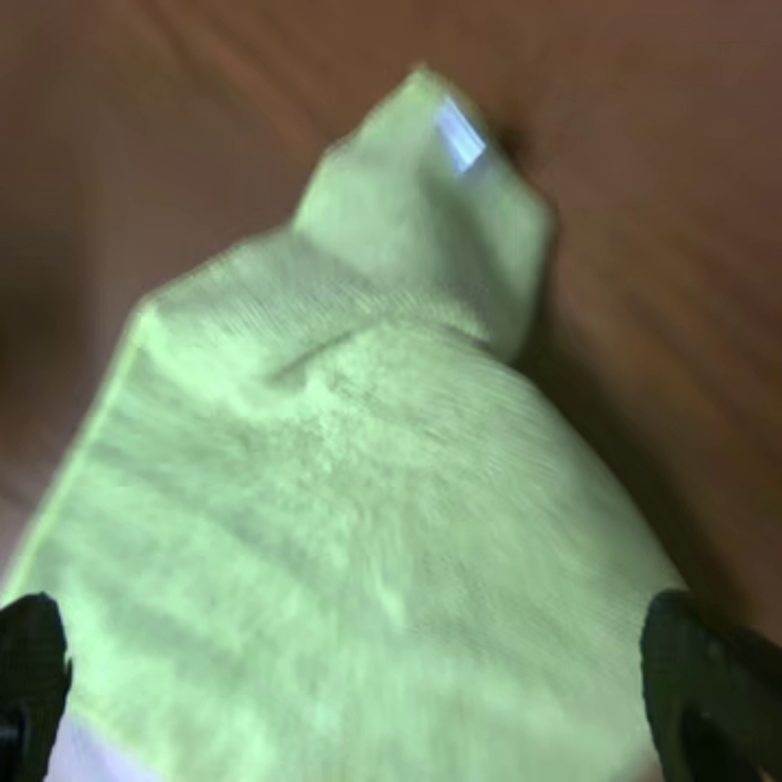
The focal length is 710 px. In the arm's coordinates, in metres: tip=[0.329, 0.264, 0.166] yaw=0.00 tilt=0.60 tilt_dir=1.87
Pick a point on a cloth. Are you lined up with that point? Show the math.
Cloth: at (346, 561)
Going straight down, the gripper lands at: (434, 549)
Error right in the image ≈ -0.035 m
Error up in the image ≈ -0.006 m
Image right, in the arm's axes = (cos(yaw), sin(yaw)) = (cos(0.00), sin(0.00)) = (1.000, 0.000)
Image up, in the arm's axes = (-sin(yaw), cos(yaw)) = (0.000, 1.000)
Move = error right · image right + error up · image up = -0.035 · (1.000, 0.000) + (-0.006) · (0.000, 1.000) = (-0.035, -0.006) m
Goal = tip + move = (0.329, 0.264) + (-0.035, -0.006) = (0.294, 0.258) m
Distance to move = √((-0.035)² + (-0.006)²) = 0.036 m
Lined up (within 0.02 m)? 0.036 ≥ 0.02, so no
